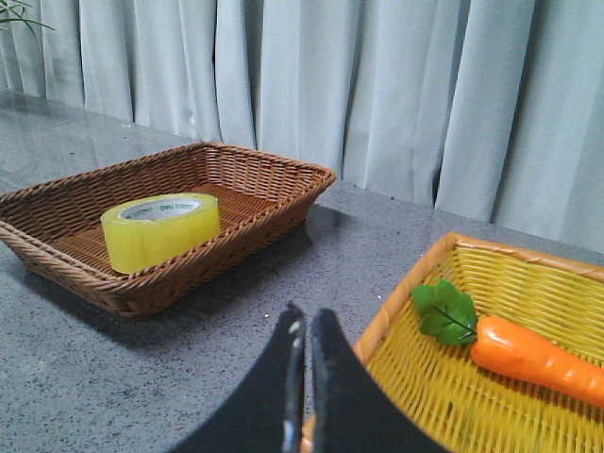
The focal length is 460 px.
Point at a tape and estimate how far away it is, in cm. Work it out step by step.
Location: (149, 230)
Opposite edges: (106, 243), (219, 214)
Span in pixels = sqrt((219 - 106)**2 + (243 - 214)**2) = 117 px
Actual span ~ 10.7 cm
Depth = focal length * actual span / span in pixels = 460 * 10.7 / 117 = 42.1 cm
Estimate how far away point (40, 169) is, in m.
0.745
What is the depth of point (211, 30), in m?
0.810
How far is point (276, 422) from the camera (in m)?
0.068
